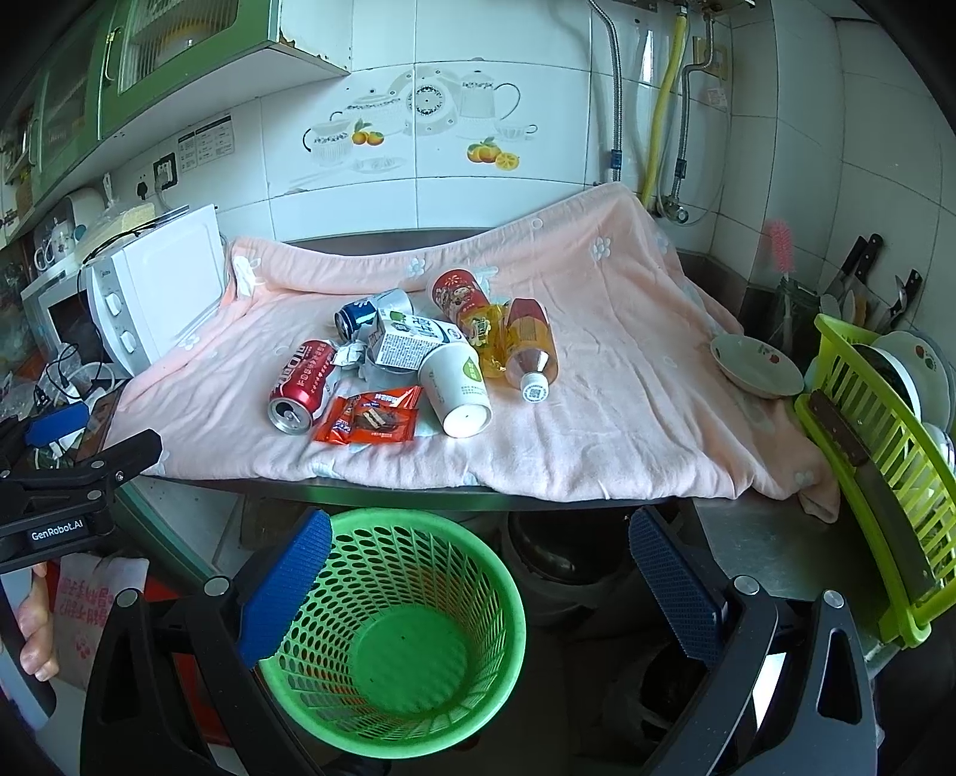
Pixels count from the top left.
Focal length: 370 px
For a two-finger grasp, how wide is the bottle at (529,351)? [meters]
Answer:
~0.063 metres
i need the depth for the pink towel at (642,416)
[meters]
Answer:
~0.416 metres
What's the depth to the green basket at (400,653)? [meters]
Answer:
~0.459 metres
